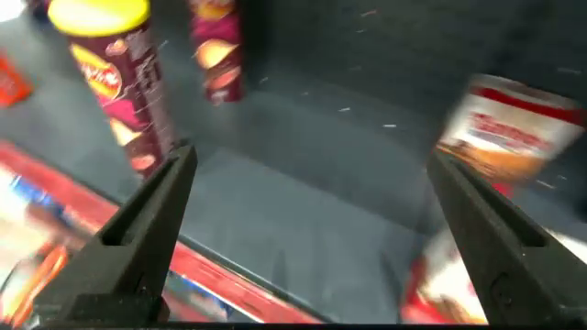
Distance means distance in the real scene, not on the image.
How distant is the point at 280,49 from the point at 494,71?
31.2 cm

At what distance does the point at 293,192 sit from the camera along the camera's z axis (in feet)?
1.24

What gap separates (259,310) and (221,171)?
173mm

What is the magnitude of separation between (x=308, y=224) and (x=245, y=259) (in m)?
0.08

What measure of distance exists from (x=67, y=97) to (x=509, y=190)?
67.6 centimetres

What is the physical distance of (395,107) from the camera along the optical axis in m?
0.47

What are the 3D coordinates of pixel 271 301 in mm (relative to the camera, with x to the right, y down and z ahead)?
(-20, 138, 301)

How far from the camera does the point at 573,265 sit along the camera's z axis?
0.07 m

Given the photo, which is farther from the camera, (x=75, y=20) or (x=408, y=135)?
(x=408, y=135)

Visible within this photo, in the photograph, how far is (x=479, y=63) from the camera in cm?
38.8

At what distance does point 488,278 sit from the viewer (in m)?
0.09

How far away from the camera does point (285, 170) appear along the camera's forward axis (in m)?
0.40

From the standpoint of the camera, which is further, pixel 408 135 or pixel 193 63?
pixel 193 63

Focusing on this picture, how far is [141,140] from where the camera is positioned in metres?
0.33

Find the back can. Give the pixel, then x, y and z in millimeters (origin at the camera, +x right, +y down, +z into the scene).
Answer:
(217, 50), at (-105, -161, 427)

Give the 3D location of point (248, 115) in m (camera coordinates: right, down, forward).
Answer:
(-0.067, -0.074, 0.460)

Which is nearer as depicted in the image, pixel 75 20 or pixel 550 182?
pixel 75 20

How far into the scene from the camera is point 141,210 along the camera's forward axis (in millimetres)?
88
